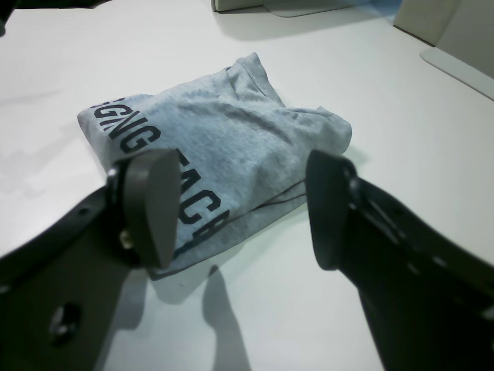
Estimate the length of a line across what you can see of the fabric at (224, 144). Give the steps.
True size ≈ 14.5 cm
Endpoints: (192, 81), (266, 225)
Size in pixels = sqrt((266 - 192)^2 + (225 - 81)^2) = 162 px
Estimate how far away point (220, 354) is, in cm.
18.2
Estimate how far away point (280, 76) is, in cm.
36.5
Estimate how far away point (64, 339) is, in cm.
6.3
